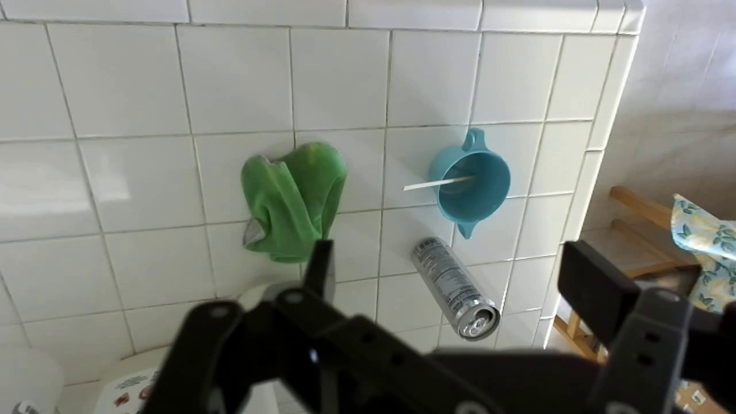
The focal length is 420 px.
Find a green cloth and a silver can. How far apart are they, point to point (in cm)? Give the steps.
Green cloth: pixel (293, 207), depth ≈ 49.3 cm
Silver can: pixel (456, 287), depth ≈ 50.5 cm
Gap in the image plane ≈ 21.5 cm
Depth gap = 50.5 - 49.3 = 1.2 cm
Straight-line distance = sqrt(gap in the image plane^2 + depth gap^2) = sqrt(21.5^2 + 1.2^2) = 21.5 cm
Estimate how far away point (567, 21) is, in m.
0.512
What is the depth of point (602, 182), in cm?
186.2
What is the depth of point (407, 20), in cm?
46.6
